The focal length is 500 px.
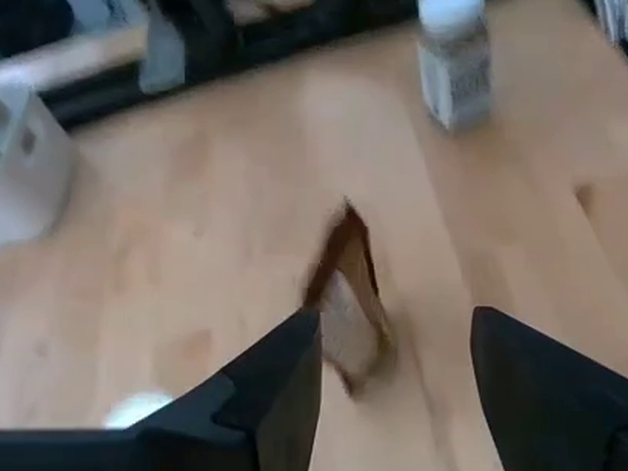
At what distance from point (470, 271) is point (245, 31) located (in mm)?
364

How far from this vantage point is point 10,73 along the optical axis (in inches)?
26.13

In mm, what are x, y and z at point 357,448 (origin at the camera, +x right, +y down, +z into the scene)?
(27, 128, 295)

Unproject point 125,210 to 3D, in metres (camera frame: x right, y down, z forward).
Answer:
(-0.172, -0.023, 0.472)

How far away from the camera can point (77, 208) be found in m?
0.492

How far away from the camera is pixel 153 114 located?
1.769 ft

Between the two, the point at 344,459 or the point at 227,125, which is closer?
the point at 344,459

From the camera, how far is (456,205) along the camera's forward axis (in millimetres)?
370

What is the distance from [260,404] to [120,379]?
34.6cm

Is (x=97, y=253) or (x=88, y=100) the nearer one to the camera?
(x=97, y=253)

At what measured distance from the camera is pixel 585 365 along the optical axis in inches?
2.88

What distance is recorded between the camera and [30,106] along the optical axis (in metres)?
0.480

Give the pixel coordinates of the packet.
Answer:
(348, 297)

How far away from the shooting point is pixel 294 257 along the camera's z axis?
387mm

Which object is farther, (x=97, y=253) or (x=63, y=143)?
(x=63, y=143)

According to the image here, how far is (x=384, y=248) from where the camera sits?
14.46 inches

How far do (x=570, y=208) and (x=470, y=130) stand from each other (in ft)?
0.354

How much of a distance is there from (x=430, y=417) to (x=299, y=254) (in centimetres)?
15.7
